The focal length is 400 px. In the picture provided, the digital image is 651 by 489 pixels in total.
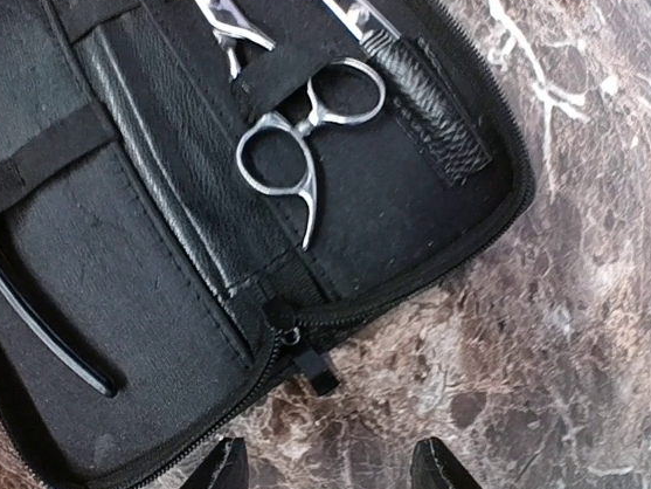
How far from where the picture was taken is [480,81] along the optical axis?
128 millimetres

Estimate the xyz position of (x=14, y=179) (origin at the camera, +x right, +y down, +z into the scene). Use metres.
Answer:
(-0.107, -0.023, 0.108)

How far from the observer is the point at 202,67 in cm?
12.7

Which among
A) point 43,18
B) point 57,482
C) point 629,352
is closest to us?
point 57,482

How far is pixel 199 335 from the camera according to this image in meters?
0.122

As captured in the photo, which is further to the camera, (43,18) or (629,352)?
(629,352)

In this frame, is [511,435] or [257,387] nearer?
[257,387]

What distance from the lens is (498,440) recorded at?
0.469 feet

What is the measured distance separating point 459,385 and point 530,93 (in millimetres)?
126

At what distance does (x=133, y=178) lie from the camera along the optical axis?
122mm

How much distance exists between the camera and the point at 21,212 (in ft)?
0.361

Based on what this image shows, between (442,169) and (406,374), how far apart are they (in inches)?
2.95

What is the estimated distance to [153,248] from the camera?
0.121 metres

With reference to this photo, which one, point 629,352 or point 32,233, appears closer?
point 32,233

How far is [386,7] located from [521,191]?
85 millimetres

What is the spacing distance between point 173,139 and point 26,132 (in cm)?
5.8

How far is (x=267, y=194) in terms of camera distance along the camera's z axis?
128 mm

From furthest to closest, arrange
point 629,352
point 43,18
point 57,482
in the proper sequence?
point 629,352 → point 43,18 → point 57,482

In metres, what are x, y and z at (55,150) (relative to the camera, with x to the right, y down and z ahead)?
(-0.094, -0.033, 0.115)

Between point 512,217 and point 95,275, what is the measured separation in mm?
140

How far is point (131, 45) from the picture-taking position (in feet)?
0.408

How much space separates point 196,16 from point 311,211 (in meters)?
0.085

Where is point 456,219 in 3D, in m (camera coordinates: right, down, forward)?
(0.045, -0.009, 0.134)
